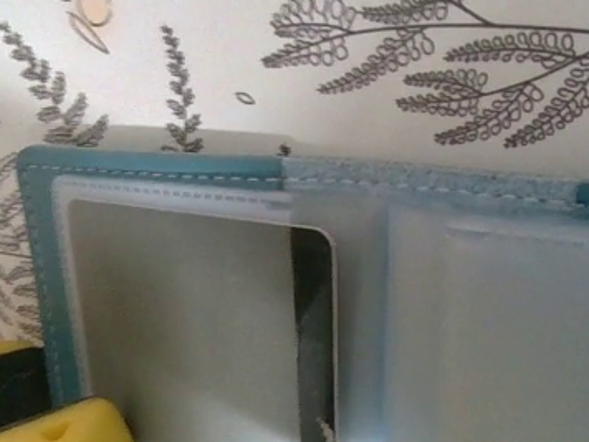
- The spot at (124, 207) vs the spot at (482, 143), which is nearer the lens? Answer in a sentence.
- Of the spot at (124, 207) and the spot at (482, 143), the one in front from the camera's view is the spot at (482, 143).
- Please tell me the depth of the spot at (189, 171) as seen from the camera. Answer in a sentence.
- Looking through the camera, the spot at (189, 171) is about 10.9cm away.
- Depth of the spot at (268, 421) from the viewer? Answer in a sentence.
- The depth at the spot at (268, 421) is 10.9cm.
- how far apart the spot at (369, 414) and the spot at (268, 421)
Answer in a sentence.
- The distance separating the spot at (369, 414) and the spot at (268, 421) is roughly 1.9cm.
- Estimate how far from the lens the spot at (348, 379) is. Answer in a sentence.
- The spot at (348, 379) sits 10.0cm from the camera.
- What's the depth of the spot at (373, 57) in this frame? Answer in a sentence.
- The camera sees the spot at (373, 57) at a depth of 9.2cm.
